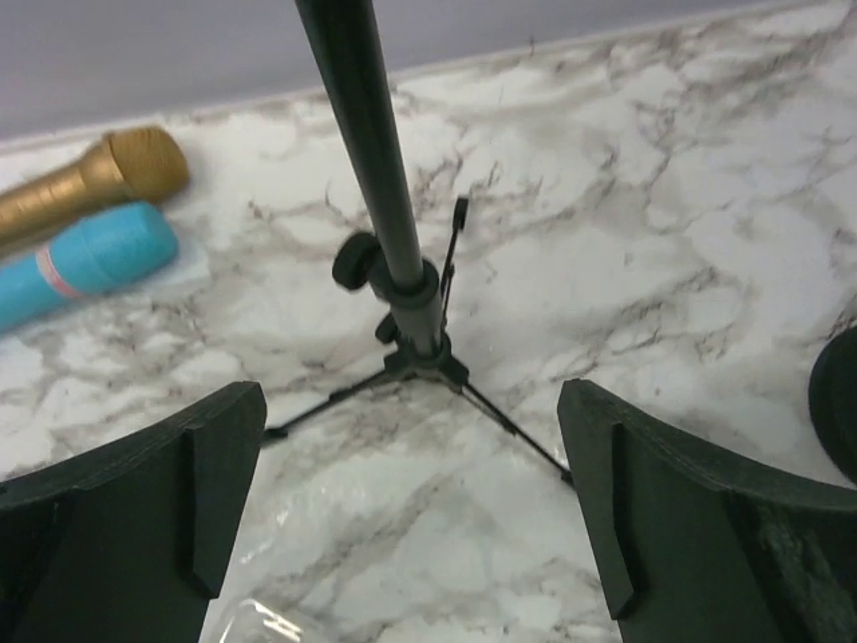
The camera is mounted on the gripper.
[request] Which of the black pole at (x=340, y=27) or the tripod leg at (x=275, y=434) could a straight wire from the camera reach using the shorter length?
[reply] the black pole
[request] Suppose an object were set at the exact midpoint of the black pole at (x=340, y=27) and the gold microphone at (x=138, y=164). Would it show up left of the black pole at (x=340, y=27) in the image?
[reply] yes
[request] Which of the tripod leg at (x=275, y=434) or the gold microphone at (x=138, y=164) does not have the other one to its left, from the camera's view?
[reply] the gold microphone
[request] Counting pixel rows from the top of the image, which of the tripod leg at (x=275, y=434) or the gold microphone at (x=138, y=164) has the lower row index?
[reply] the gold microphone
